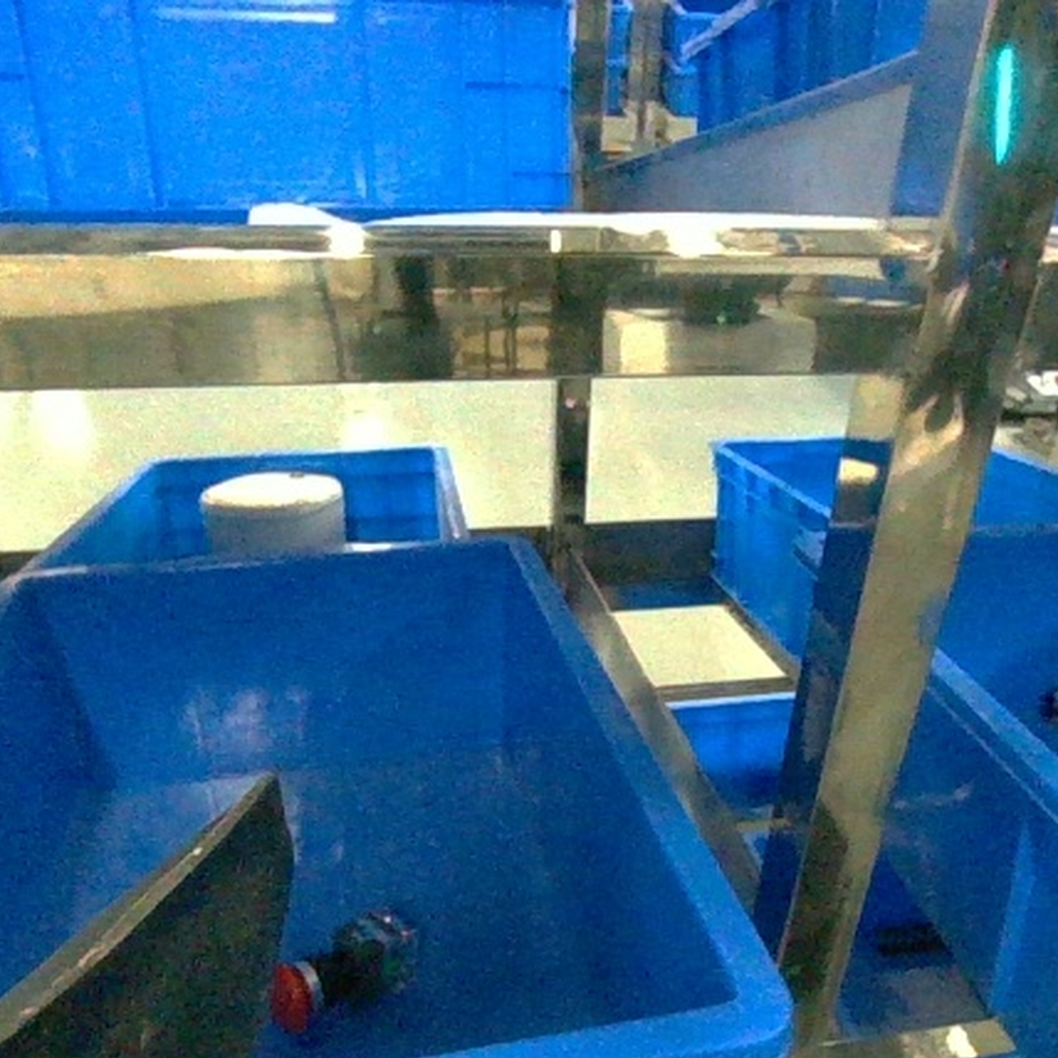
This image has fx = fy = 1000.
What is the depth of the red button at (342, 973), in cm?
54.7
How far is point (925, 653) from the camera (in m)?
0.398
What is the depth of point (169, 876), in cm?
8.3
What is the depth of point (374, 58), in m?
0.596
